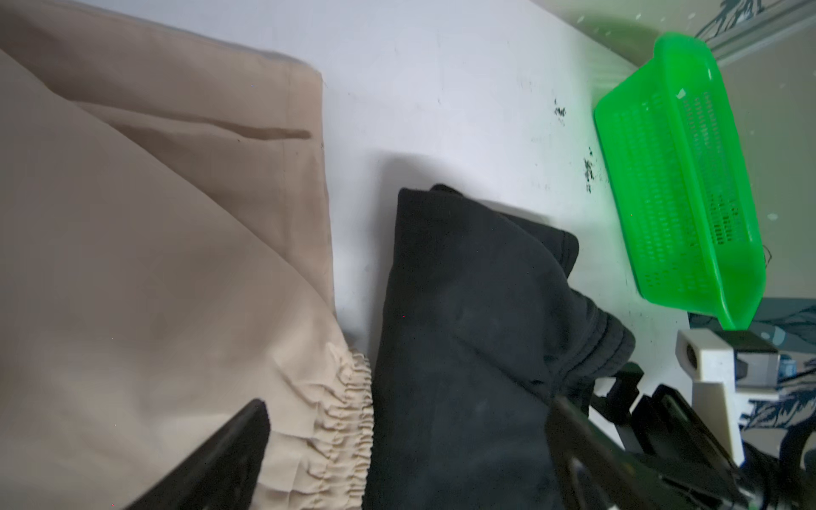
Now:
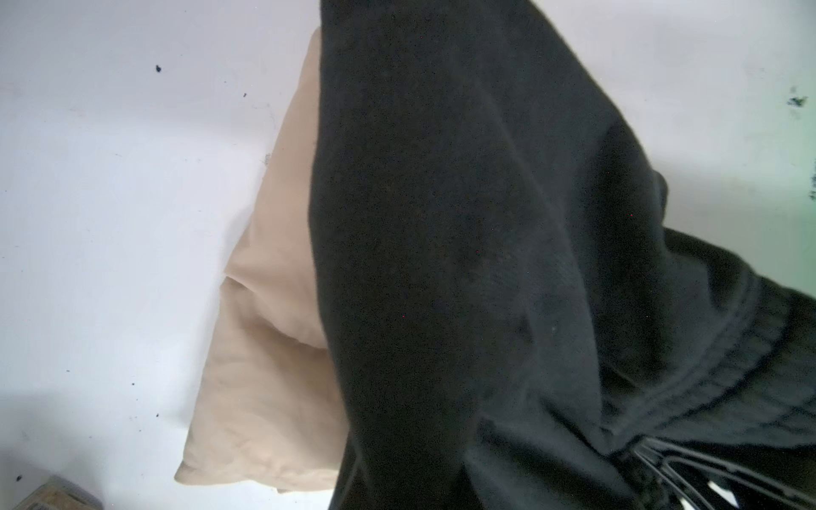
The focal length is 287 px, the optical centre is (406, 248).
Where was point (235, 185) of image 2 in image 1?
out of view
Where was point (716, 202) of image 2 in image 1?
[523, 201]
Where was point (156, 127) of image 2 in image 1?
out of view
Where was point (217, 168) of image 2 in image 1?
out of view
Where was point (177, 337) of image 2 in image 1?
out of view
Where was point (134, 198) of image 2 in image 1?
out of view
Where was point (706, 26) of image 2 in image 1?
[479, 39]
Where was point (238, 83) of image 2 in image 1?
out of view
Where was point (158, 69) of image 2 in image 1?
out of view
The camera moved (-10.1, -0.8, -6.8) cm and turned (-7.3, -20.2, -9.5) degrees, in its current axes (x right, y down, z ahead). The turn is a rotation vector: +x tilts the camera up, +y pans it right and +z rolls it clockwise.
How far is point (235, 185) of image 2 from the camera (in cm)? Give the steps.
Same point in image 1: out of view, so can't triangulate
Depth ~ 22.4 cm
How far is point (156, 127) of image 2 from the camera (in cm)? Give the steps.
Same point in image 1: out of view, so can't triangulate
Depth ~ 21.3 cm
